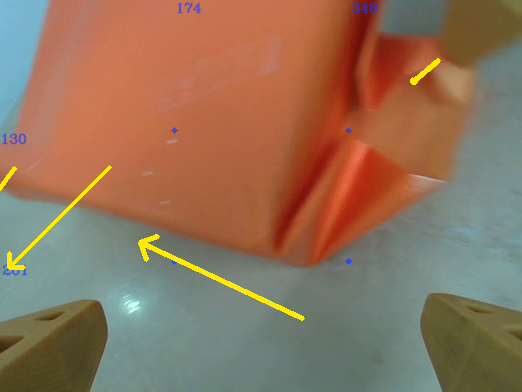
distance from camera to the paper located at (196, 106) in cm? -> Approximately 13.9 cm.
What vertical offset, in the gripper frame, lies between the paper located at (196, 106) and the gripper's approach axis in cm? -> Go 4.5 cm up.
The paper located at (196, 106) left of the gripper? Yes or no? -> yes
